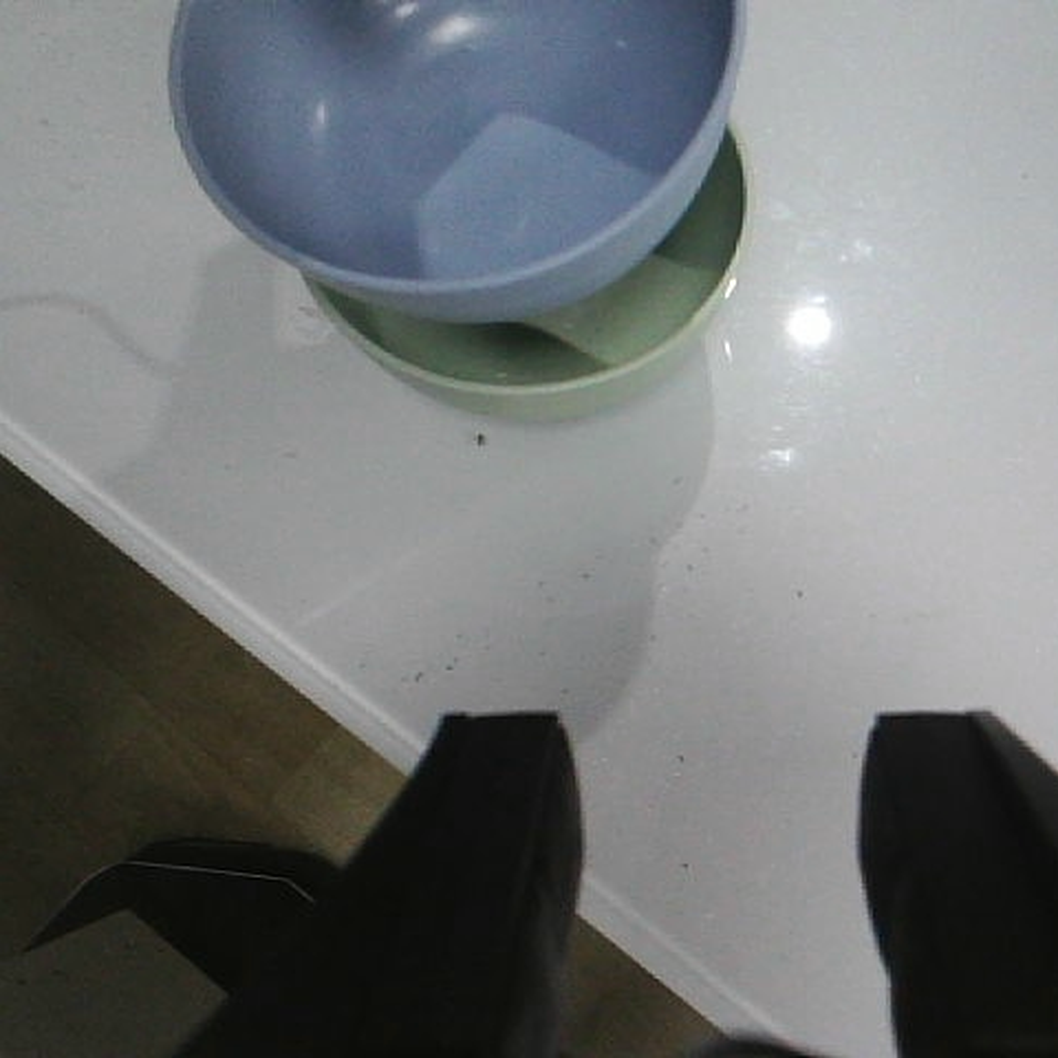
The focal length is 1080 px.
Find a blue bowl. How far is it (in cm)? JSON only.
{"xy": [448, 159], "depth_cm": 34.9}
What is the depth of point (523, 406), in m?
0.307
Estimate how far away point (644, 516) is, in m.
0.342
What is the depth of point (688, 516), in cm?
34.2
